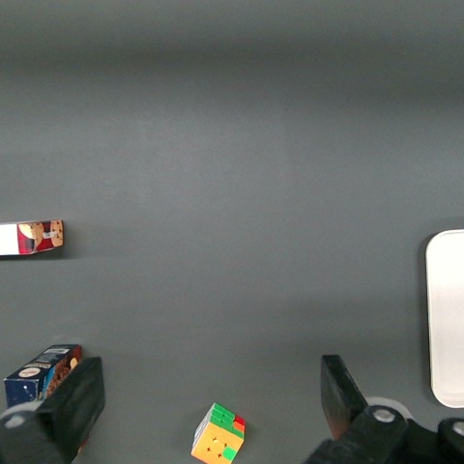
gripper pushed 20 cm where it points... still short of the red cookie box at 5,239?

yes

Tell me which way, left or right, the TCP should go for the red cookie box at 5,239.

Looks like left.

